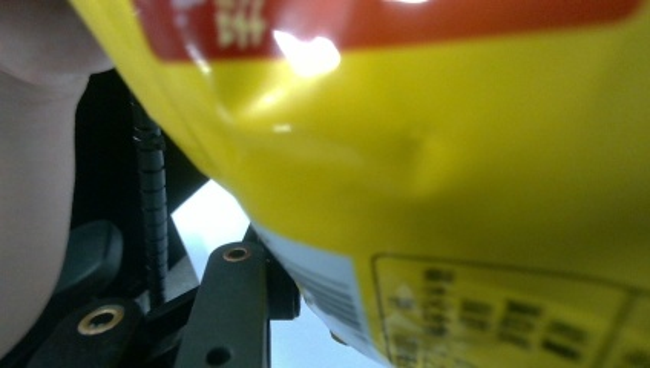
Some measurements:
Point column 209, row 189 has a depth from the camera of 16.1in.
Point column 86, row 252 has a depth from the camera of 9.9in.
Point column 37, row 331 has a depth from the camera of 8.8in.
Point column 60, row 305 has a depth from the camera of 9.0in.
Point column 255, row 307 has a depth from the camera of 2.8in.
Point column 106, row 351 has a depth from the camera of 2.5in.
